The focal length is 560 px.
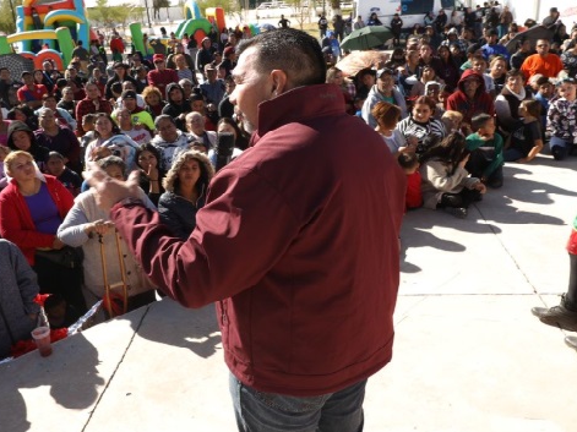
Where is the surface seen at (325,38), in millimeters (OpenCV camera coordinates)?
(1446, -7080, 22394)

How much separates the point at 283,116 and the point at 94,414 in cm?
218

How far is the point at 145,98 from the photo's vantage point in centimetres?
895

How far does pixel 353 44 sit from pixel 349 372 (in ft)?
49.9

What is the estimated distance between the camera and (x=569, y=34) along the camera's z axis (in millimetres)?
17853

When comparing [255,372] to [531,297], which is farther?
[531,297]

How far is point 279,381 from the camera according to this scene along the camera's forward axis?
158cm

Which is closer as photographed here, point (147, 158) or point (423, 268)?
point (423, 268)

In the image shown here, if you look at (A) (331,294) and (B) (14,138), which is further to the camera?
(B) (14,138)

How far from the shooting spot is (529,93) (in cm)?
860

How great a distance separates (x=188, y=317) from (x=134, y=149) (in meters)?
3.15

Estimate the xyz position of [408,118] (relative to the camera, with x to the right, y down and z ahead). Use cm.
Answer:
(138, -113, 655)

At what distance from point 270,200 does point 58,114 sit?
331 inches

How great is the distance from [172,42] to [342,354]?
861 inches

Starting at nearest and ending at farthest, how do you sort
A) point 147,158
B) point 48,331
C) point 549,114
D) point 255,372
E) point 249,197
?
point 249,197
point 255,372
point 48,331
point 147,158
point 549,114

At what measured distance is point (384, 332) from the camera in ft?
5.74

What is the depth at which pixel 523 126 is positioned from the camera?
25.3 feet

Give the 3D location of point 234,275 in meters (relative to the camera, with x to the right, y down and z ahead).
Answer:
(-0.13, 0.14, 1.30)

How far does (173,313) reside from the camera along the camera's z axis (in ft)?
12.5

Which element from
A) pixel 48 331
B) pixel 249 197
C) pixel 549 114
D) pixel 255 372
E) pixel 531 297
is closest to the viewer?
pixel 249 197

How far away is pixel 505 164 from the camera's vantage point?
25.4ft

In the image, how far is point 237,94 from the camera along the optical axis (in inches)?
59.7

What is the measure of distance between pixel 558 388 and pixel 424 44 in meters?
9.31
